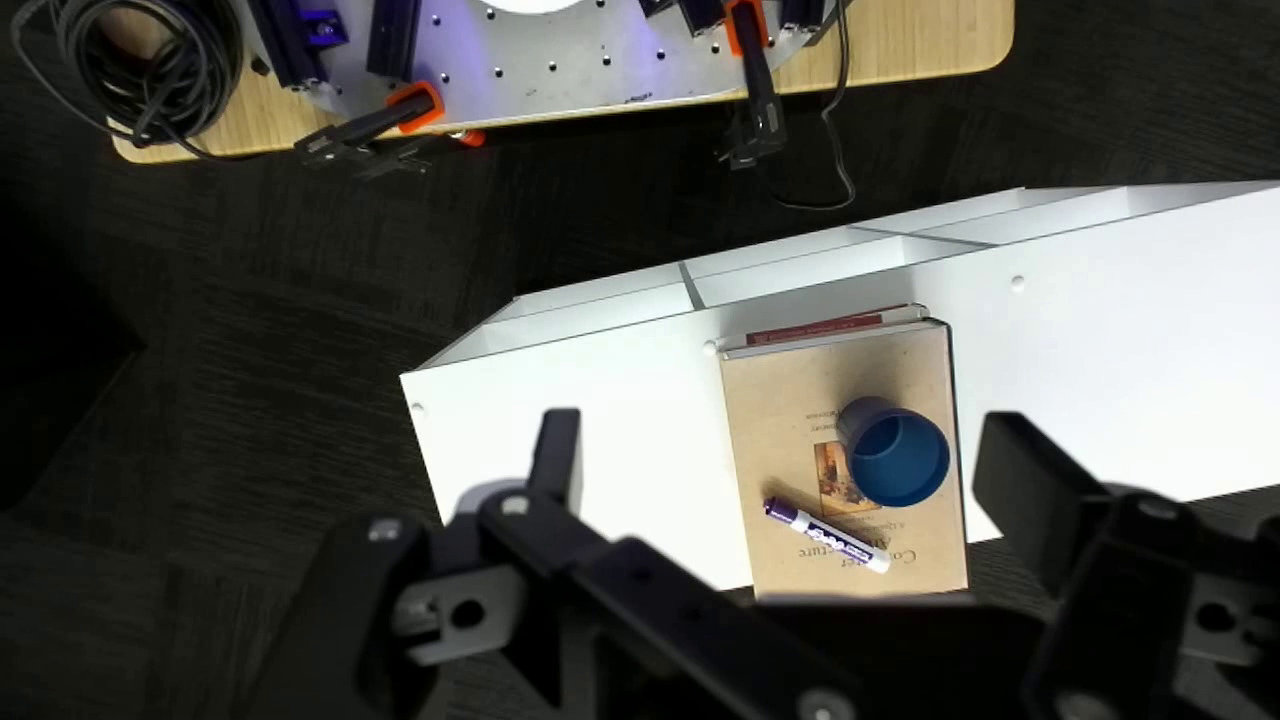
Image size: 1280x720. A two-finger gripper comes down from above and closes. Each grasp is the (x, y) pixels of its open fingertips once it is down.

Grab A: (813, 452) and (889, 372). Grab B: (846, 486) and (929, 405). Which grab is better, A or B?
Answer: B

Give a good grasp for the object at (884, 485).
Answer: [[843, 484], [936, 414]]

